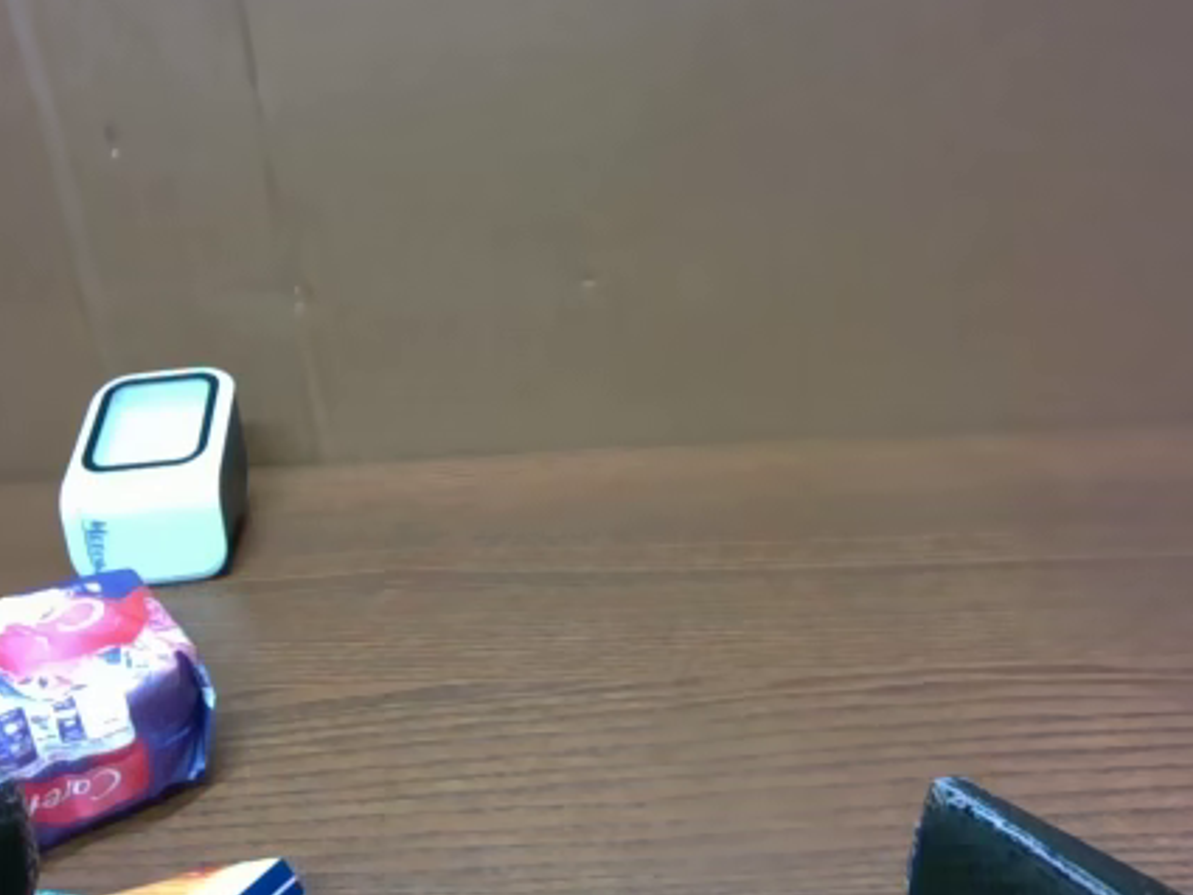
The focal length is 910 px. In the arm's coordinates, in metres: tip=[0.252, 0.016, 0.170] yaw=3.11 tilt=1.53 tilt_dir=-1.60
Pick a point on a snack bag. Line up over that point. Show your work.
Snack bag: pixel (40, 688)
Going straight down, the gripper lands: below the image
Offset right in the image ≈ -0.166 m
Offset up in the image ≈ 0.187 m
Image right, in the arm's axes = (cos(yaw), sin(yaw)) = (cos(3.11), sin(3.11)) = (-1.000, 0.032)
Image up, in the arm's axes = (-sin(yaw), cos(yaw)) = (-0.032, -1.000)
Move = offset right × image right + offset up × image up = -0.166 × (-1.000, 0.032) + 0.187 × (-0.032, -1.000) = (0.160, -0.192) m
Goal = tip + move = (0.252, 0.016) + (0.160, -0.192) = (0.412, -0.176) m
Distance to move = √(0.160² + (-0.192)²) = 0.250 m
Lined up before moving (within 0.02 m)? 0.250 ≥ 0.02, so no
